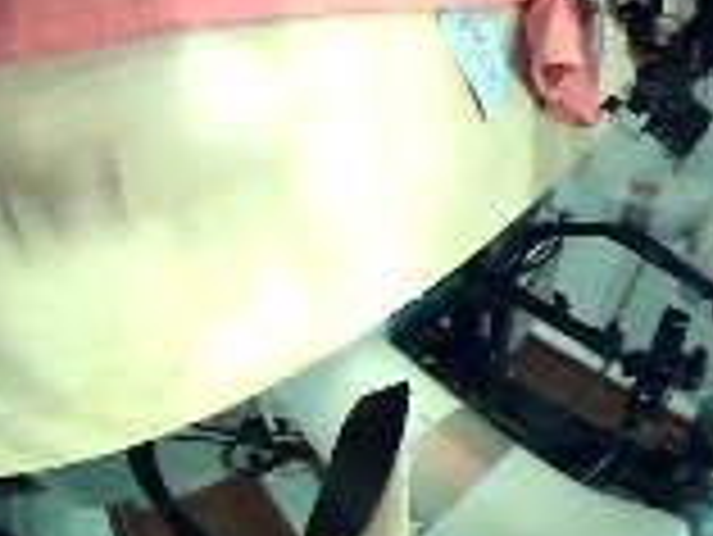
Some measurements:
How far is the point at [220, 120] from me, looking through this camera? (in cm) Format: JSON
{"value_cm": 11}
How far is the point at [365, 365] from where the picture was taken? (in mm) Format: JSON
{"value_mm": 239}
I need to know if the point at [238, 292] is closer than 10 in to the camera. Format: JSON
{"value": true}
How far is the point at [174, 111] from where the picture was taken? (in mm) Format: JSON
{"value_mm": 96}
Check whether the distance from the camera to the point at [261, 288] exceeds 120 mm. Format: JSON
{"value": true}
